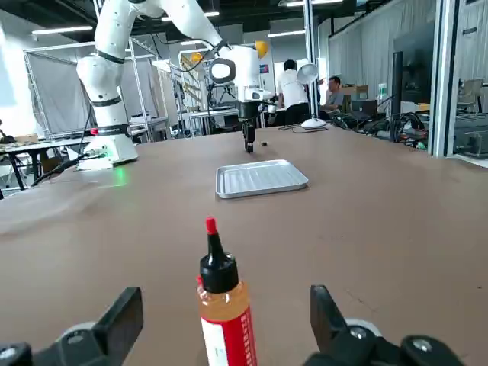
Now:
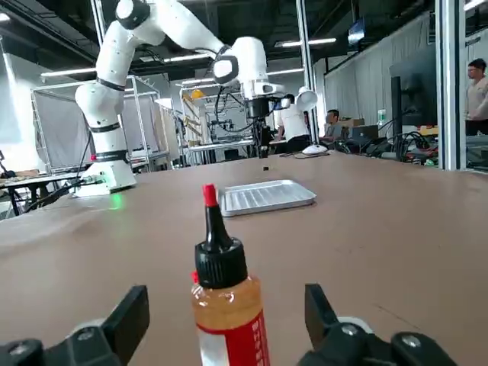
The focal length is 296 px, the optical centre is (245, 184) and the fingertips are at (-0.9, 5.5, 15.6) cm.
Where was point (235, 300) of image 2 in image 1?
[229, 301]
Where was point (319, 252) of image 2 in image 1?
[306, 239]
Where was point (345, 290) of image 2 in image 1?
[324, 276]
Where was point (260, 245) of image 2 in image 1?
[253, 229]
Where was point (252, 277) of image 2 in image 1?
[242, 282]
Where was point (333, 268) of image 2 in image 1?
[316, 256]
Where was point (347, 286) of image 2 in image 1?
[326, 273]
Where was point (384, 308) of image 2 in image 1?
[352, 294]
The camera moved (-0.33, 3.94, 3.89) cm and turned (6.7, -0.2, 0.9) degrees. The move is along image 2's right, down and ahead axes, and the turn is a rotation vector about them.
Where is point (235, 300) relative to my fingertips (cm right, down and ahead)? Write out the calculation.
In image 1: (229, 301)
Lens distortion: small
Corrected for the turn = (229, 301) rotated by (-6.7, 0.2, -0.9) degrees = (231, 343)
Parallax in y = 343 - 300 = 43 px
Pixels from centre = 343 - 184 = 159 px
Depth = (focal length * move down - pixels from centre * move ahead) / parallax = (296 * 3.94 - 159 * 3.89) / 43 = (1166.24 - 618.51) / 43 = 547.73 / 43 = 12.7 cm
Right of the camera = (x - centre x) * depth / focal length = (235 - 245) * 12.7 / 296 = -0.4 cm
Down from the camera = (y - centre y) * depth / focal length = (300 - 184) * 12.7 / 296 = 5.0 cm
From the fingertips = (right, down, depth) - fingertips = (-0.4, 5.0, 12.7) - (-0.9, 5.5, 15.6) = (0.5, -0.5, -2.9) cm
Is that point where the fingertips would close? maybe
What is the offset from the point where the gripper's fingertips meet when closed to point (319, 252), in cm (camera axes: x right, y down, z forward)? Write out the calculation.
In image 1: (306, 239)
Lens distortion: small
Corrected for the turn = (306, 239) rotated by (-6.7, 0.2, -0.9) degrees = (310, 275)
Parallax in y = 275 - 252 = 23 px
Pixels from centre = 275 - 184 = 91 px
Depth = (focal length * move down - pixels from centre * move ahead) / parallax = (296 * 3.94 - 91 * 3.89) / 23 = (1166.24 - 353.99) / 23 = 812.25 / 23 = 35.3 cm
Right of the camera = (x - centre x) * depth / focal length = (319 - 245) * 35.3 / 296 = 8.8 cm
Down from the camera = (y - centre y) * depth / focal length = (252 - 184) * 35.3 / 296 = 8.1 cm
From the fingertips = (right, down, depth) - fingertips = (8.8, 8.1, 35.3) - (-0.9, 5.5, 15.6) = (9.7, 2.6, 19.7) cm
Is that point where the fingertips would close? no
